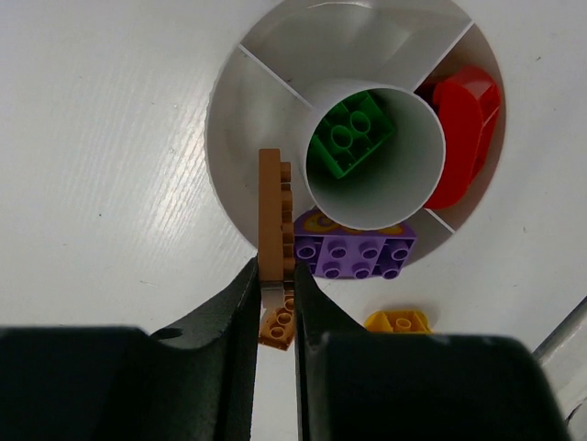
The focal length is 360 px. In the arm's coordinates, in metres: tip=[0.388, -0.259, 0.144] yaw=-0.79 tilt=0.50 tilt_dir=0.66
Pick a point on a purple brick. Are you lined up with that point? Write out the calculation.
Purple brick: pixel (353, 255)
Where the gripper would land: (277, 265)
Offset right in the picture ≈ 0.039 m
Offset up in the picture ≈ -0.012 m (as if seen from straight overhead; perspective puts the point's pixel above the landing spot)
Picture right, in the arm's axes = (cos(yaw), sin(yaw)) = (cos(-0.79), sin(-0.79)) = (0.704, -0.710)
Picture up, in the arm's axes = (-sin(yaw), cos(yaw)) = (0.710, 0.704)
Move = offset right * picture right + offset up * picture up = 0.039 * (0.704, -0.710) + (-0.012) * (0.710, 0.704) = (0.019, -0.036) m
Goal = tip + move = (0.388, -0.259) + (0.019, -0.036) = (0.407, -0.295) m
Distance to move = sqrt(0.019^2 + (-0.036)^2) = 0.041 m
Lined up (within 0.02 m)? 0.041 >= 0.02, so no
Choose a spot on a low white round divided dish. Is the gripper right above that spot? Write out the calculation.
Low white round divided dish: pixel (229, 102)
Where the gripper would land: (277, 265)
Offset right in the picture ≈ -0.022 m
Offset up in the picture ≈ 0.061 m
Picture right, in the arm's axes = (cos(yaw), sin(yaw)) = (cos(-0.79), sin(-0.79)) = (0.704, -0.710)
Picture up, in the arm's axes = (-sin(yaw), cos(yaw)) = (0.710, 0.704)
Move = offset right * picture right + offset up * picture up = -0.022 * (0.704, -0.710) + 0.061 * (0.710, 0.704) = (0.028, 0.059) m
Goal = tip + move = (0.388, -0.259) + (0.028, 0.059) = (0.416, -0.200) m
Distance to move = sqrt(0.028^2 + 0.059^2) = 0.065 m
Lined up (within 0.02 m)? 0.065 >= 0.02, so no
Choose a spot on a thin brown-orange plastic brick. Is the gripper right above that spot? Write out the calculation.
Thin brown-orange plastic brick: pixel (271, 207)
Where the gripper would land: (277, 265)
Offset right in the picture ≈ -0.003 m
Offset up in the picture ≈ 0.024 m
Picture right, in the arm's axes = (cos(yaw), sin(yaw)) = (cos(-0.79), sin(-0.79)) = (0.704, -0.710)
Picture up, in the arm's axes = (-sin(yaw), cos(yaw)) = (0.710, 0.704)
Move = offset right * picture right + offset up * picture up = -0.003 * (0.704, -0.710) + 0.024 * (0.710, 0.704) = (0.015, 0.019) m
Goal = tip + move = (0.388, -0.259) + (0.015, 0.019) = (0.403, -0.240) m
Distance to move = sqrt(0.015^2 + 0.019^2) = 0.024 m
Lined up (within 0.02 m)? 0.024 >= 0.02, so no
